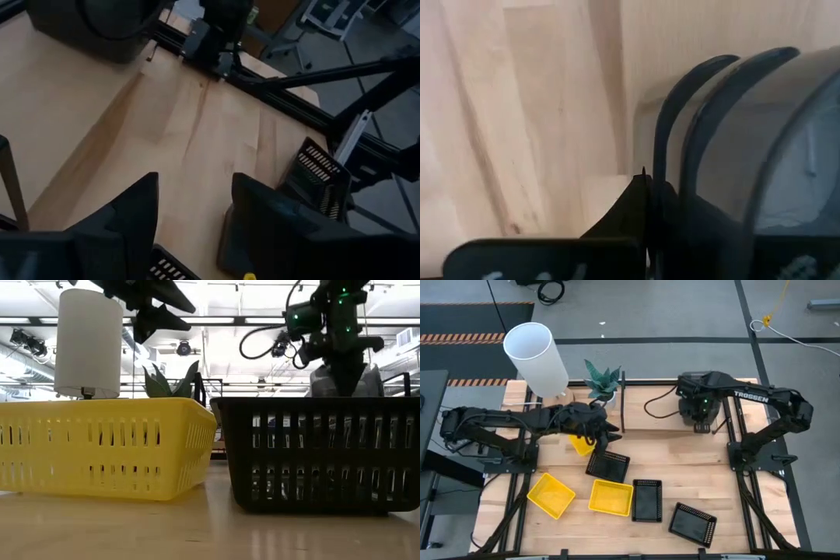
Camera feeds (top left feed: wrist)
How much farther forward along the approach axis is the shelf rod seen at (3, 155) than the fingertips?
3.9 centimetres
